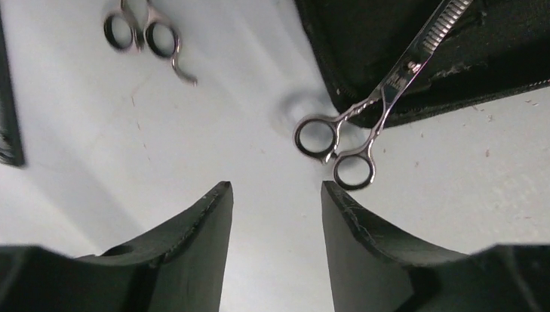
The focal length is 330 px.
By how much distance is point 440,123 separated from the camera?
17.2 cm

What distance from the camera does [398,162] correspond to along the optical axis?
0.189m

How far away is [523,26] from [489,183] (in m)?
0.084

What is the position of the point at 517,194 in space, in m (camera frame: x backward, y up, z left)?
(-0.177, -0.021, -0.134)

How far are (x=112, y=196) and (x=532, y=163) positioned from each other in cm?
30.2

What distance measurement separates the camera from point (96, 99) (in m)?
0.240

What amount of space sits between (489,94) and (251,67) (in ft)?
0.411

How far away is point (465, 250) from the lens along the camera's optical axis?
0.202 metres

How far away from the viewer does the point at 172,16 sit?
0.631 feet

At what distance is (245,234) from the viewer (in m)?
0.254

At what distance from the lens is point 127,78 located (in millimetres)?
222

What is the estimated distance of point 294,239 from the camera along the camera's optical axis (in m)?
0.241

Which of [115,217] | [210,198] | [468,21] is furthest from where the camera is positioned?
[115,217]

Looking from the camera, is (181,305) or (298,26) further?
(298,26)

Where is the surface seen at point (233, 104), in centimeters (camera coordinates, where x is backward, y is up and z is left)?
(-20.6, 3.3, 2.6)

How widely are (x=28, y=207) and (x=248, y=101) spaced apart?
11.13 inches

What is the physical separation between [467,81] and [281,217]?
0.144 metres

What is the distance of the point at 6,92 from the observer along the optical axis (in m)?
0.262

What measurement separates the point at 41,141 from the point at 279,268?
0.231 metres

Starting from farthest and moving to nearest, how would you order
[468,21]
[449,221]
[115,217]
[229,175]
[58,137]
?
[115,217] → [58,137] → [229,175] → [449,221] → [468,21]

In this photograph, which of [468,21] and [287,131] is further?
[287,131]

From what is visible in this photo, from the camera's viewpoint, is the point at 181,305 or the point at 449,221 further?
the point at 449,221

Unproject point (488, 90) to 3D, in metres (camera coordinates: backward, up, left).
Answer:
(-0.153, 0.032, -0.103)
